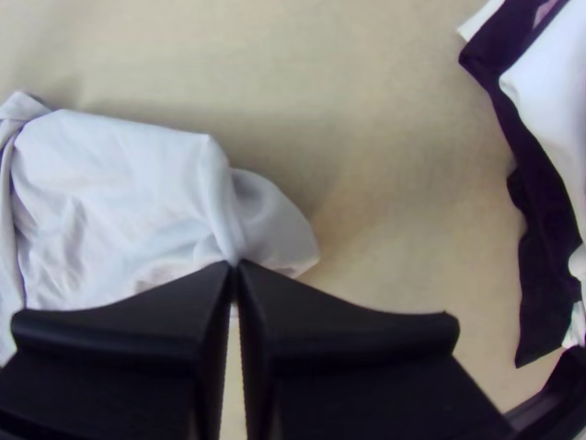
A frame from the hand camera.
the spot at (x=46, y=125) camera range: 21.2 centimetres.
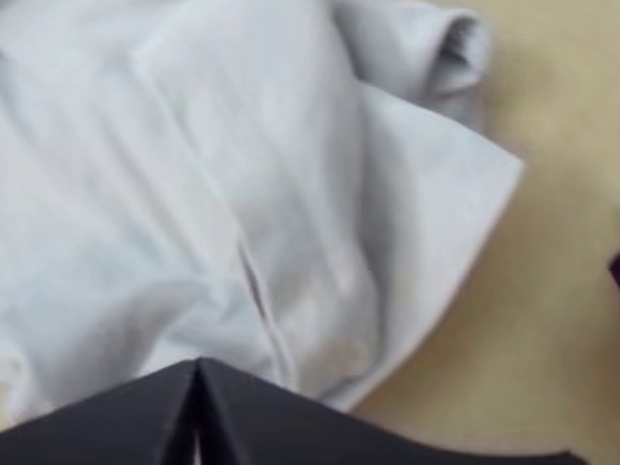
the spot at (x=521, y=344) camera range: 20.9 centimetres.
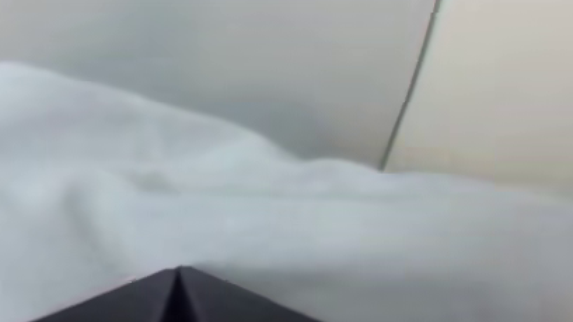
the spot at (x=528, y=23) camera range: 44.7 centimetres.
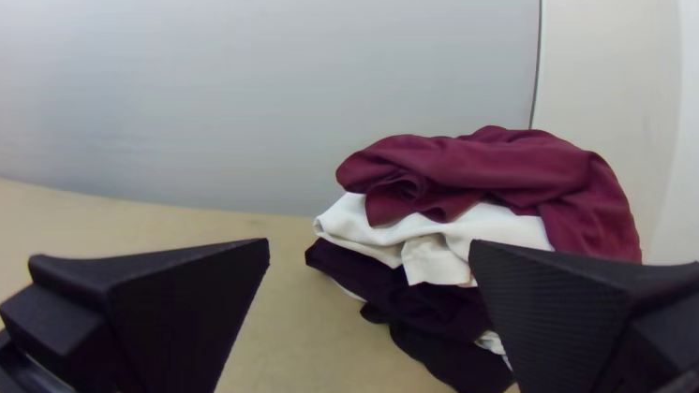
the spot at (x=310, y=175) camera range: 62.0 centimetres.
